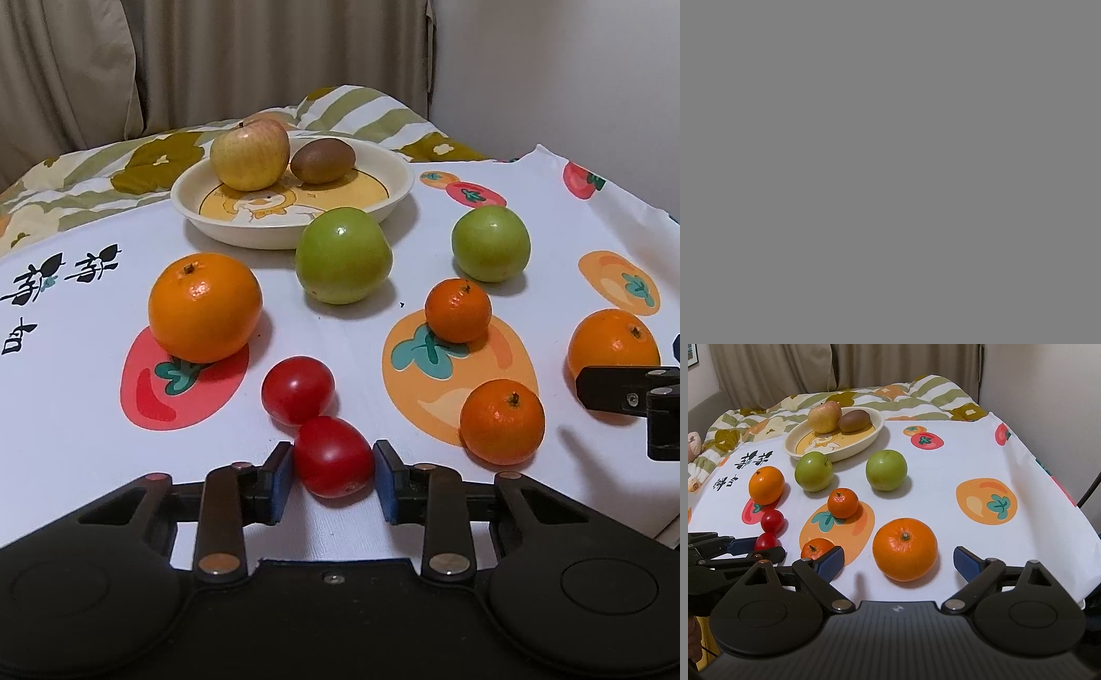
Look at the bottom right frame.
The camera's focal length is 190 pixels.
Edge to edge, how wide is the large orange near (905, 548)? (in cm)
4.5 centimetres
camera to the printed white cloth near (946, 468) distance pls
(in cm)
28.0 centimetres
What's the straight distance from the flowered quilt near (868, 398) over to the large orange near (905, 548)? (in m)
0.909 metres
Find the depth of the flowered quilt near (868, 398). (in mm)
838 millimetres
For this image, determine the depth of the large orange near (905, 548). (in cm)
11.9 centimetres
